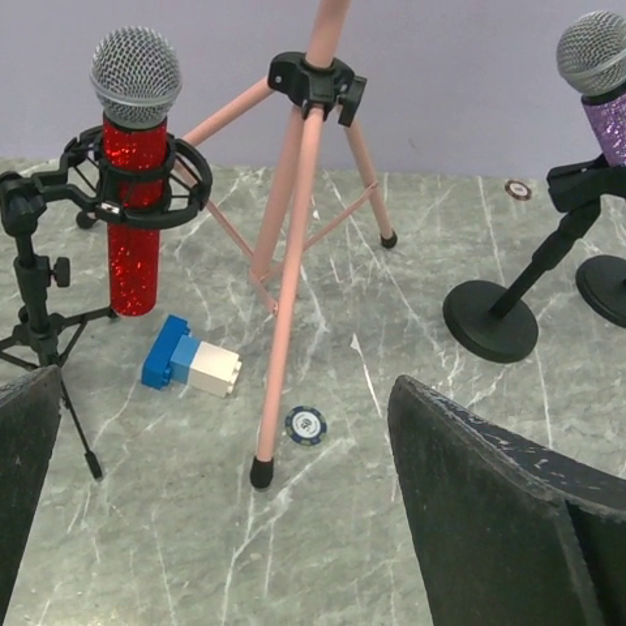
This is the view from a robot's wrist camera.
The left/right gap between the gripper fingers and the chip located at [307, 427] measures 0.061 m right.
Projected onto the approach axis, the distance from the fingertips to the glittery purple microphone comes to 0.319 m.
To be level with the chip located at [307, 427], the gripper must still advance 0.173 m.
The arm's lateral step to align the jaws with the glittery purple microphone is 0.252 m right.
